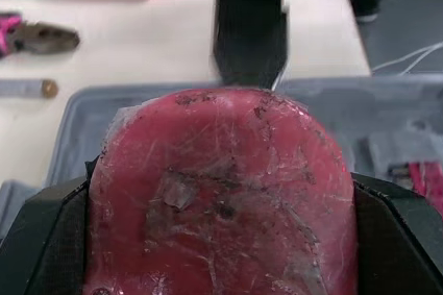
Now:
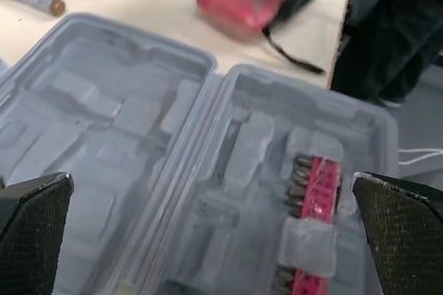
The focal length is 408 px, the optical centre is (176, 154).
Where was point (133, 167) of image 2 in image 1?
hidden
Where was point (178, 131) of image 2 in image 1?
hidden
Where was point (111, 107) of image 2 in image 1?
hidden
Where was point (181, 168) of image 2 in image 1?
hidden
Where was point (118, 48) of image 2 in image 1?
hidden
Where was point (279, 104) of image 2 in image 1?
[337, 111]
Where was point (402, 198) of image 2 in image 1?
on the gripper
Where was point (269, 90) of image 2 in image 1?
[320, 99]
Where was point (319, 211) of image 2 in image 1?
out of view
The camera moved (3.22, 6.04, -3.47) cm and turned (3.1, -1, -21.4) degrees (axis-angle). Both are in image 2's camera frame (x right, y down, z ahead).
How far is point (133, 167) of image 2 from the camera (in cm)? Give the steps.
Same point in image 1: hidden, so can't triangulate
Estimated depth: about 23.5 cm
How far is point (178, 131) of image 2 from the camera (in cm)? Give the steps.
Same point in image 1: hidden, so can't triangulate
Estimated depth: about 24.5 cm
